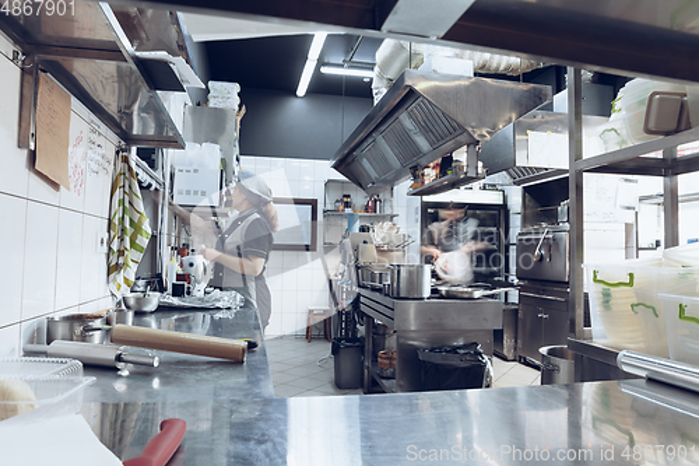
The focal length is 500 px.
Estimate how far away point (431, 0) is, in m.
0.67
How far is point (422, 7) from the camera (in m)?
0.68
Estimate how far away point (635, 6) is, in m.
0.73
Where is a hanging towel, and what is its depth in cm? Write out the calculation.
Pixel: (126, 227)
Edges: (119, 297), (127, 151)
Apparent size = √((127 − 119)² + (297 − 151)²) = 146 px
Real size ≈ 58.5 cm
Distance from the camera = focal length × real size ÷ apparent size = 500 × 58.5 ÷ 146 = 200.3 cm
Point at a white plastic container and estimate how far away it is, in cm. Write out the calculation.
Pixel: (628, 305)
Edges: (611, 263), (646, 353)
Apparent size = √((646 − 611)² + (353 − 263)²) = 97 px
Real size ≈ 25.4 cm
Distance from the camera = focal length × real size ÷ apparent size = 500 × 25.4 ÷ 97 = 130.9 cm
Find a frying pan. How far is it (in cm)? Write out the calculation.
Pixel: (469, 291)
Edges: (439, 293), (516, 288)
Apparent size = √((516 − 439)² + (293 − 288)²) = 77 px
Real size ≈ 47.0 cm
Distance from the camera = focal length × real size ÷ apparent size = 500 × 47.0 ÷ 77 = 305.2 cm
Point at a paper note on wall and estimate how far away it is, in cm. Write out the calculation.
Pixel: (52, 130)
Edges: (49, 77), (56, 182)
Apparent size = √((56 − 49)² + (182 − 77)²) = 105 px
Real size ≈ 29.5 cm
Distance from the camera = focal length × real size ÷ apparent size = 500 × 29.5 ÷ 105 = 140.5 cm
